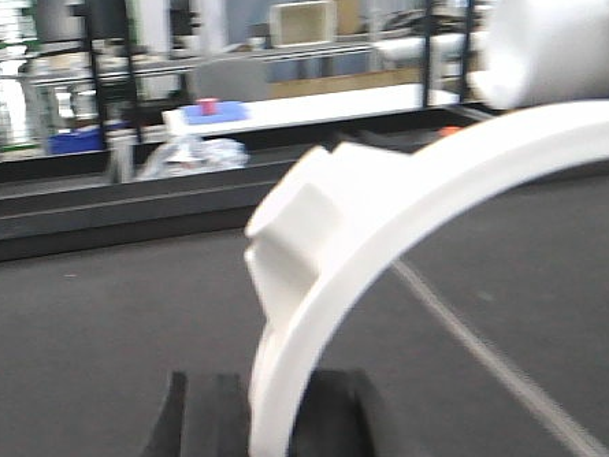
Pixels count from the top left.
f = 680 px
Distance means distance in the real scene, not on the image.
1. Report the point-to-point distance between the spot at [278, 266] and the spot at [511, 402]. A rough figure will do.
64 cm
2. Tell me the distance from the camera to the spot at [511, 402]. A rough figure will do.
69 cm
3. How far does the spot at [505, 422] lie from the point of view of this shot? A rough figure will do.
67 cm
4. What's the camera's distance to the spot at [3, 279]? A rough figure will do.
108 cm
